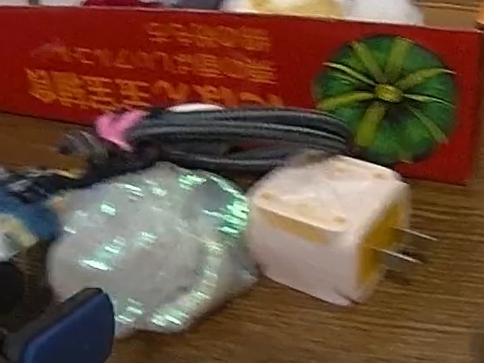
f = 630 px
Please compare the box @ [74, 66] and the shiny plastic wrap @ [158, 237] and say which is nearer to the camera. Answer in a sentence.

The nearer to the camera, of the box @ [74, 66] and the shiny plastic wrap @ [158, 237], is the shiny plastic wrap.

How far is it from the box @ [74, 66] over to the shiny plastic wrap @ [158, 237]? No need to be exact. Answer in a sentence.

Going straight from the box @ [74, 66] to the shiny plastic wrap @ [158, 237] covers 6 in.

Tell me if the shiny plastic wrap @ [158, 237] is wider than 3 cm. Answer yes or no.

Yes.

